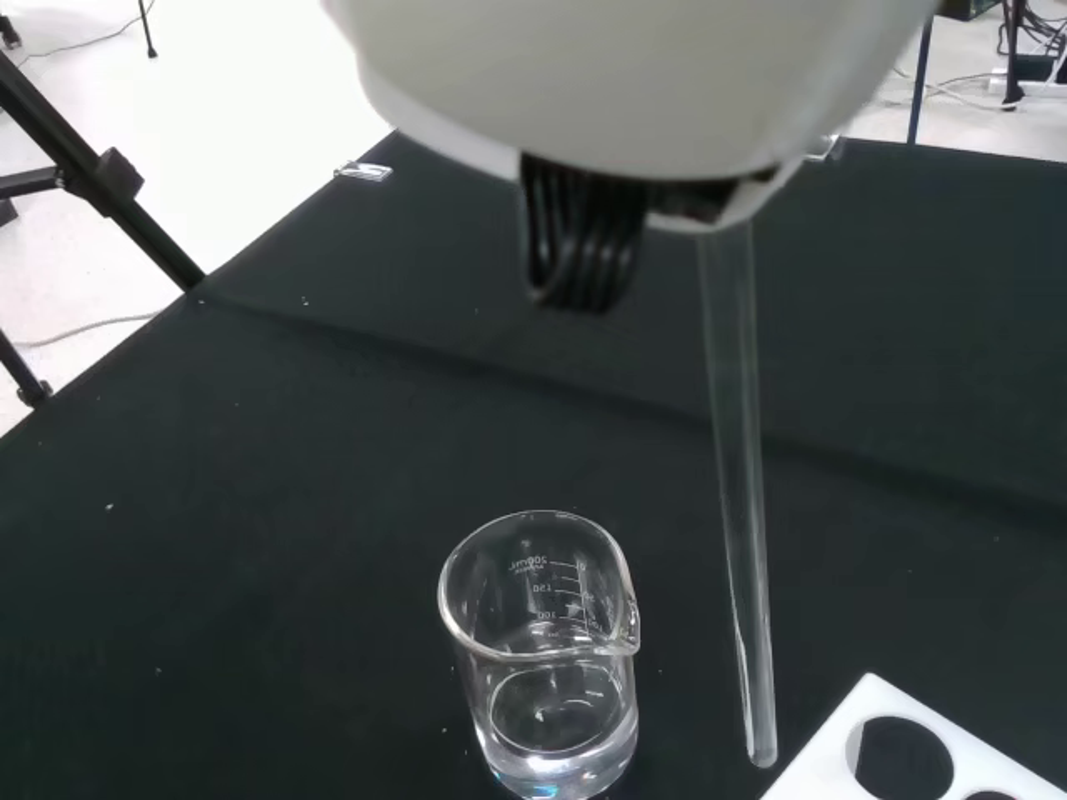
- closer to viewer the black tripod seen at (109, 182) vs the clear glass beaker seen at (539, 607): clear glass beaker
